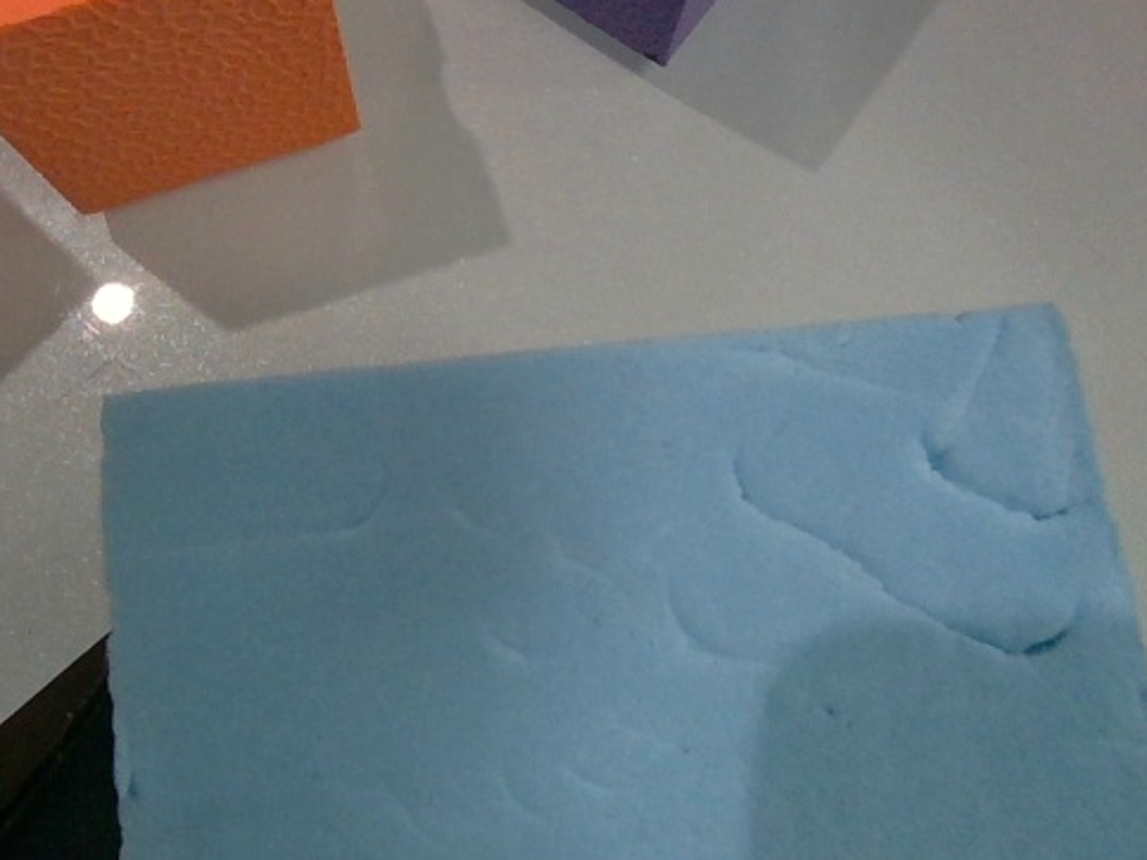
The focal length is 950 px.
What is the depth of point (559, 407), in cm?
6.6
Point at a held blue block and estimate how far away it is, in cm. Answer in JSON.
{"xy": [620, 623], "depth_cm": 6.4}
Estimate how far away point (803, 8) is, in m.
0.201
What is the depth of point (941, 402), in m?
0.066
